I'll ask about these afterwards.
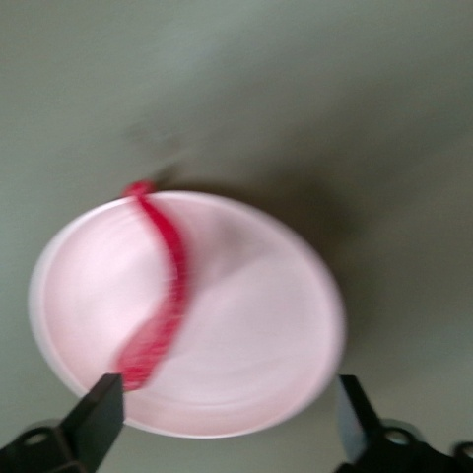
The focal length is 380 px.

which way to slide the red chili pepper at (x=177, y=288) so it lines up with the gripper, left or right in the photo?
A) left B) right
B)
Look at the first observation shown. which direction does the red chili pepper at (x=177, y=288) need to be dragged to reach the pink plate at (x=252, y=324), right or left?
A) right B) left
A)
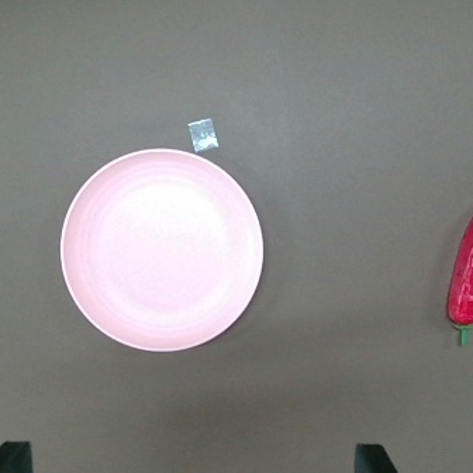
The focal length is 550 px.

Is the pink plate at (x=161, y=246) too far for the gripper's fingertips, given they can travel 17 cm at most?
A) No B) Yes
B)
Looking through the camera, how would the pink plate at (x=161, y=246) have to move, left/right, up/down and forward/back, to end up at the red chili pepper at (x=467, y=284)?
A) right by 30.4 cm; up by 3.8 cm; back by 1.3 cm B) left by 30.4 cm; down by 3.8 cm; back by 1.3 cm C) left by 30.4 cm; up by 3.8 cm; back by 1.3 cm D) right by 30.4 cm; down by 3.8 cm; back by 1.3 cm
D)
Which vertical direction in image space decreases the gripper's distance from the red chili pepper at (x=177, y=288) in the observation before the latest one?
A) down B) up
B)
